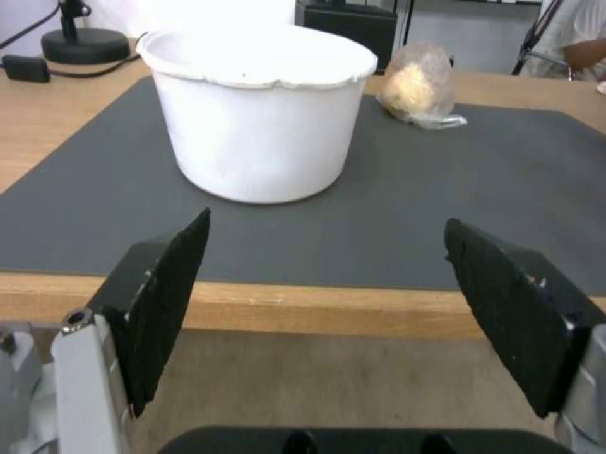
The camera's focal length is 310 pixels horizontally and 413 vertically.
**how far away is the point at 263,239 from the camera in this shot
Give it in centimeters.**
About 25.2 cm from the camera.

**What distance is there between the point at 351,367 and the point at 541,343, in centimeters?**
Looks like 105.7 cm.

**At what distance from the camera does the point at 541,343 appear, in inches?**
About 3.2 in.

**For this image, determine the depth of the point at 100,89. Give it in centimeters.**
Roughly 46.5 cm.

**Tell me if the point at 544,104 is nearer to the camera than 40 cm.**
No.

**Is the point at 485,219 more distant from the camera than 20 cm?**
Yes.

